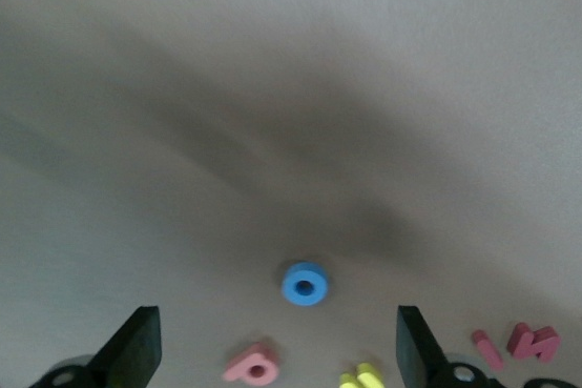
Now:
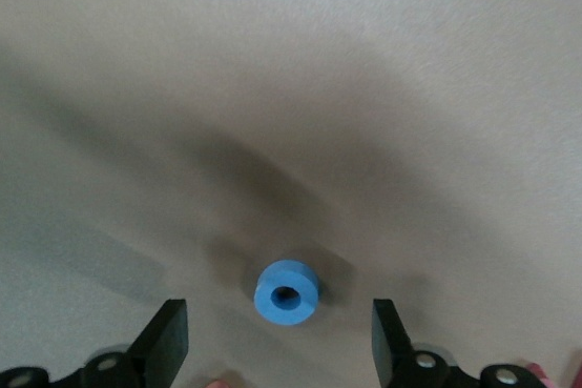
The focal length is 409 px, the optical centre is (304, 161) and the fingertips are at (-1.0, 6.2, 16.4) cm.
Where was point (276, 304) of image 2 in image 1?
[298, 292]
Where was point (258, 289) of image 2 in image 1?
[283, 283]
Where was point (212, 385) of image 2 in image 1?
[254, 346]
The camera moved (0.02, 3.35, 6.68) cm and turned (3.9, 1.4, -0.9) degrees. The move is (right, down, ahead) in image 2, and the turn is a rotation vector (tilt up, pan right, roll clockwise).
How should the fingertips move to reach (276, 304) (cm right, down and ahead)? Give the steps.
In image 1: (298, 292)
Lens distortion: small
Corrected for the turn = (298, 292) rotated by (-3.9, -1.4, 0.9) degrees = (285, 323)
Parallax in y = 323 - 304 = 19 px
Pixels from centre = 323 - 161 = 162 px
Depth = (focal length * move down - pixels from centre * move ahead) / parallax = (409 * 3.35 - 162 * 6.68) / 19 = (1370.15 - 1082.16) / 19 = 287.99 / 19 = 15.2 cm
Right of the camera = (x - centre x) * depth / focal length = (276 - 304) * 15.2 / 409 = -1.0 cm
Down from the camera = (y - centre y) * depth / focal length = (304 - 161) * 15.2 / 409 = 5.3 cm
From the fingertips = (right, down, depth) - fingertips = (-1.0, 5.3, 15.2) - (-1.0, 6.2, 16.4) = (0.0, -0.9, -1.2) cm
Would the fingertips close on that exact spot? yes
